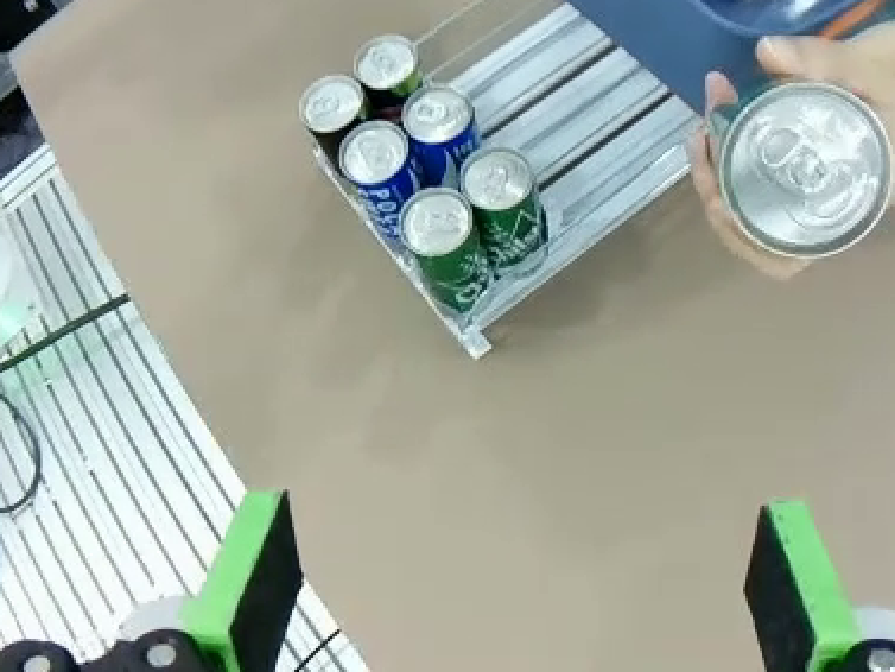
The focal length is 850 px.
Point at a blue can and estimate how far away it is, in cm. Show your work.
Position in the image: (376, 150)
Edge pixels: (358, 194), (412, 160)
Size in pixels = √((412 − 358)² + (194 − 160)²) = 64 px
True size ≈ 4.6 cm
Depth = focal length × true size / size in pixels = 850 × 4.6 / 64 = 61.1 cm
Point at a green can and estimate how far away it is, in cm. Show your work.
Position in the image: (440, 233)
Edge pixels: (417, 265), (478, 234)
Size in pixels = √((478 − 417)² + (265 − 234)²) = 68 px
True size ≈ 4.7 cm
Depth = focal length × true size / size in pixels = 850 × 4.7 / 68 = 58.8 cm
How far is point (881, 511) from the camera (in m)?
0.599
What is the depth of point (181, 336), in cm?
72.8
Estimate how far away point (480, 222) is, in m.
0.604
